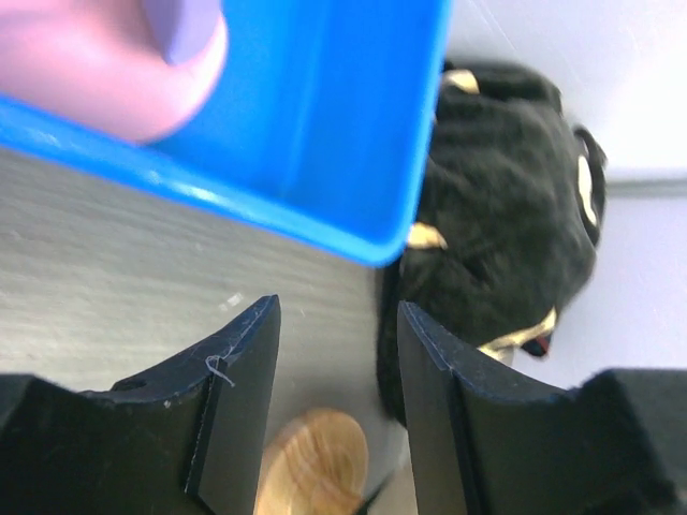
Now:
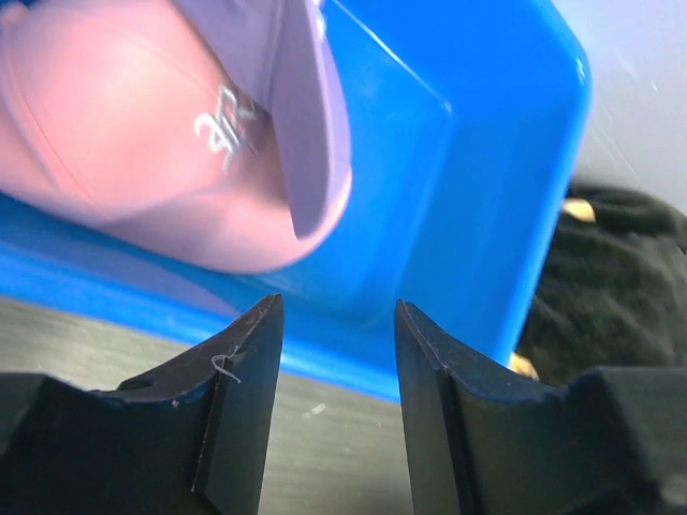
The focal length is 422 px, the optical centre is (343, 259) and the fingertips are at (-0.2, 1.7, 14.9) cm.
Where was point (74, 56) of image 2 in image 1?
out of view
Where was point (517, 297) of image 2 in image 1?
[411, 159]
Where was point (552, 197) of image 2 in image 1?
[433, 54]
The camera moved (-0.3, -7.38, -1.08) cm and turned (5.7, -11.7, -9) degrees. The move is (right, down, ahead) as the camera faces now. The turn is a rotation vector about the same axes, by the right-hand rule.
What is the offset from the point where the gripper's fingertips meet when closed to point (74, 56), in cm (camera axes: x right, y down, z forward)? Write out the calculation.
Match in image 1: out of view, so can't triangulate
Depth by eye ≈ 18.0 cm
Right of the camera ≈ -11.7 cm
Down from the camera ≈ -8.8 cm
From the fingertips = (right, down, depth) - fingertips = (-11.7, -8.8, 18.0) - (-0.2, 1.7, 14.9) = (-11.5, -10.5, 3.1) cm
Is that point where the fingertips would close? no
